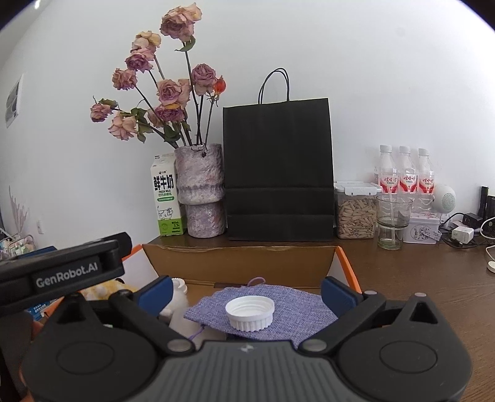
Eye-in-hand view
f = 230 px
**Question:** What gripper opening do I need for the white cap? (Unit: m) Leave out the unit.
**Answer:** 0.038

**Question:** Could you work out the distance between the cardboard box at pixel (241, 262) and the purple pouch at pixel (294, 304)? (Unit: m) Leave out the unit.
**Answer:** 0.149

**Question:** For the purple pouch and the white cap, which is farther from the camera?
**Answer:** purple pouch

